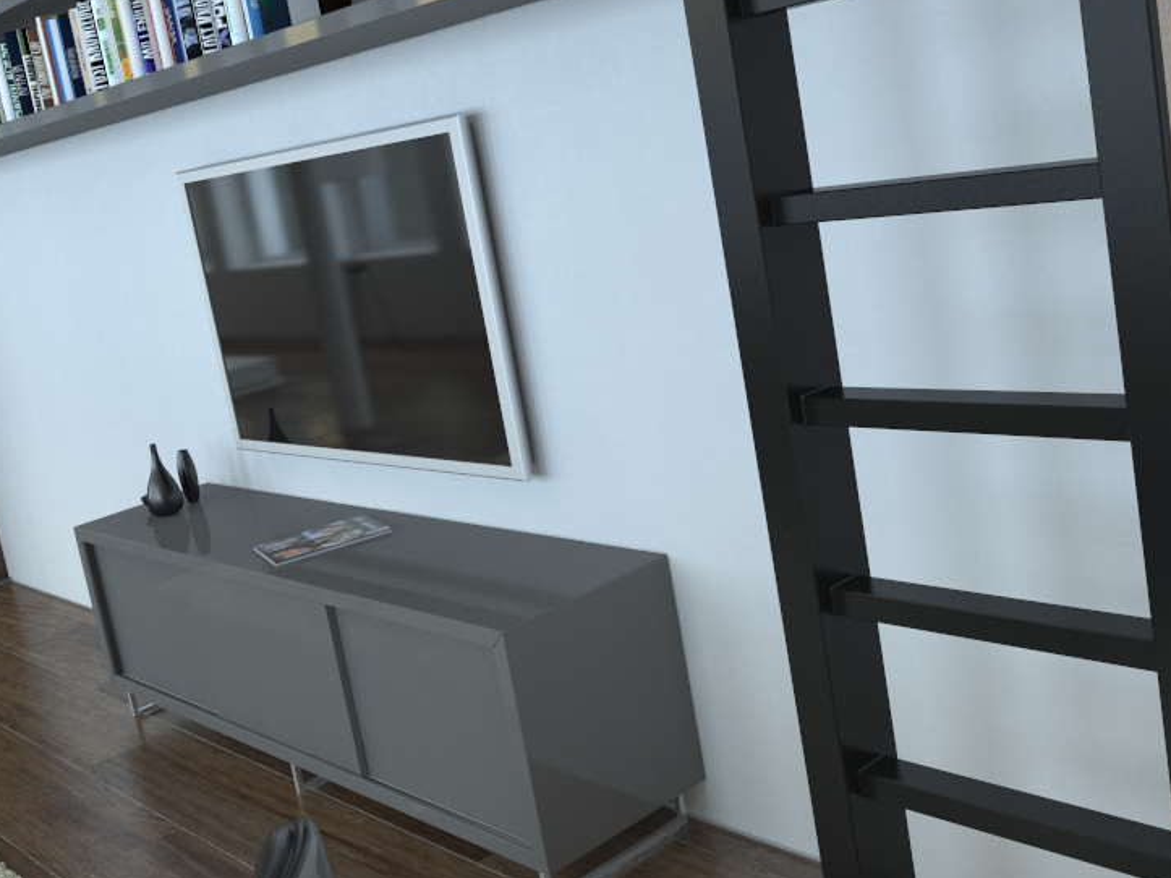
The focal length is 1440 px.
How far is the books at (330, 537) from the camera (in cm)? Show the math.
Edge pixels: (262, 557), (381, 522)
Actual size: about 30.7 cm
Size in pixels = sqrt((381 - 262)^2 + (557 - 522)^2) = 124 px
Depth = focal length * actual size / size in pixels = 1440 * 30.7 / 124 = 356.5 cm
